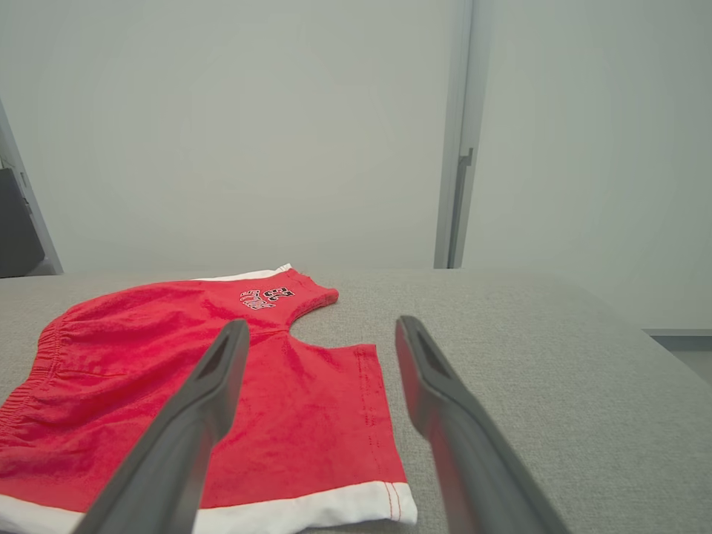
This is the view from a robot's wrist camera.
How long would a straight line from the spot at pixel (301,475) to the spot at pixel (50,445) be?
[A] 35 cm
[B] 9 cm
[C] 69 cm
[D] 18 cm
=> D
Estimate the distance from the camera to the spot at pixel (684,200).
[A] 51 cm
[B] 82 cm
=> B
Going by depth from the camera, is the spot at pixel (50,445) the nearer one relative to the spot at pixel (231,125)?
[A] No
[B] Yes
=> B
Is the spot at pixel (349,20) at less than 100 cm from the camera?
[A] Yes
[B] No
=> A
I want to know how far the spot at pixel (233,231) is from the camera.
[A] 57 cm
[B] 84 cm
=> B
Estimate depth: the spot at pixel (301,475).
[A] 22 cm
[B] 14 cm
=> A
What's the distance from my viewpoint to the spot at pixel (686,163)?
[A] 79 cm
[B] 45 cm
=> A
